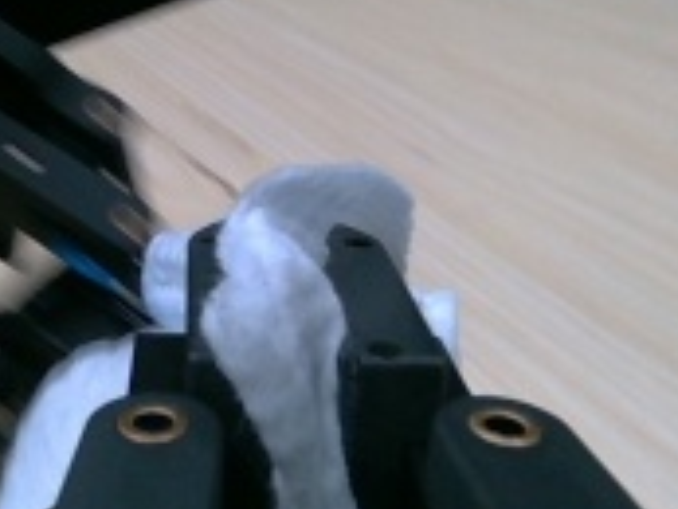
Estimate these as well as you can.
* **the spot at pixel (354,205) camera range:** 112 mm
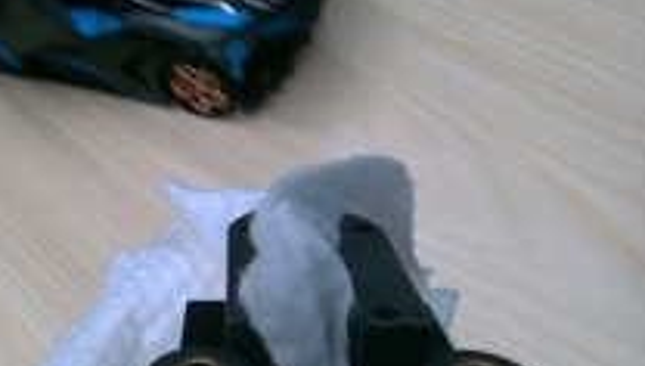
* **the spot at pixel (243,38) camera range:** 180 mm
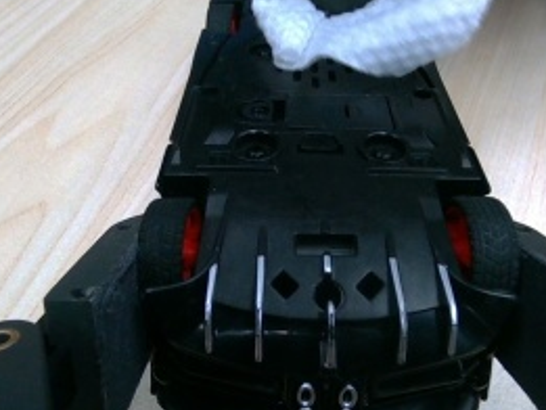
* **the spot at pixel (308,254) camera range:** 72 mm
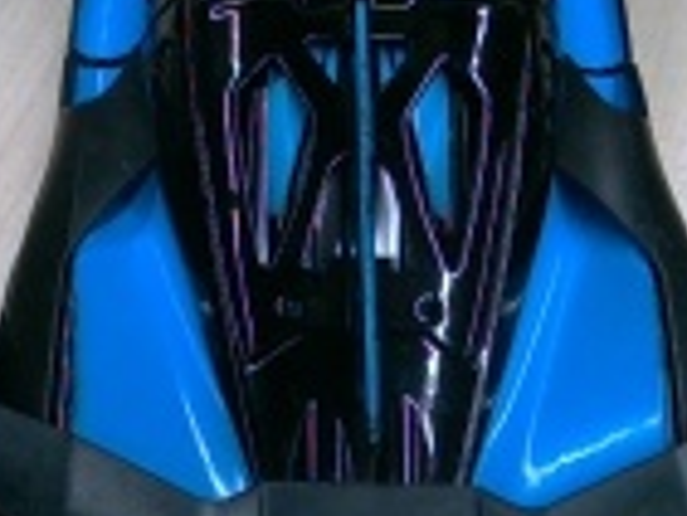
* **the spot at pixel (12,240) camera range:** 131 mm
